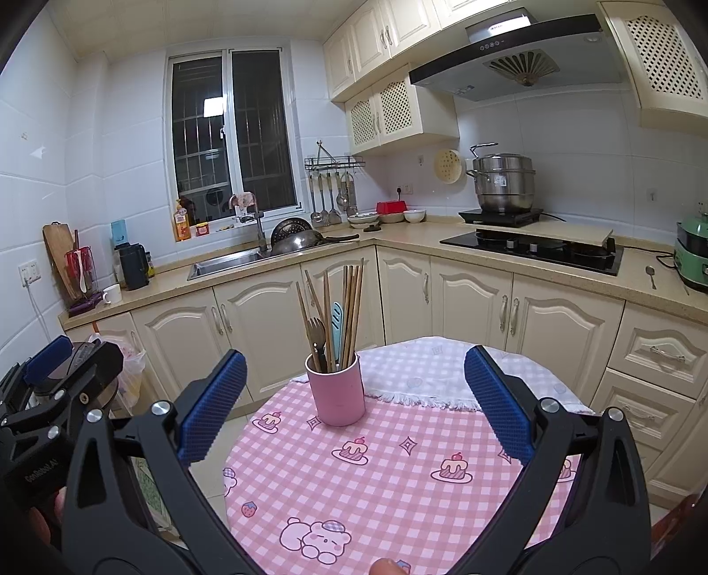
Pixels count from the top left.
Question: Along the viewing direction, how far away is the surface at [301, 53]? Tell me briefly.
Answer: Close to 5.0 feet.

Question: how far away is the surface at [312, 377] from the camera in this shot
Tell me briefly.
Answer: Estimated at 1.2 feet.

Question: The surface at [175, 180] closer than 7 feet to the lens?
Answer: yep

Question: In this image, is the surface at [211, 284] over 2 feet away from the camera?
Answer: yep

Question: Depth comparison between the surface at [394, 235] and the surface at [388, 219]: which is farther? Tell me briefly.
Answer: That's the surface at [388, 219].

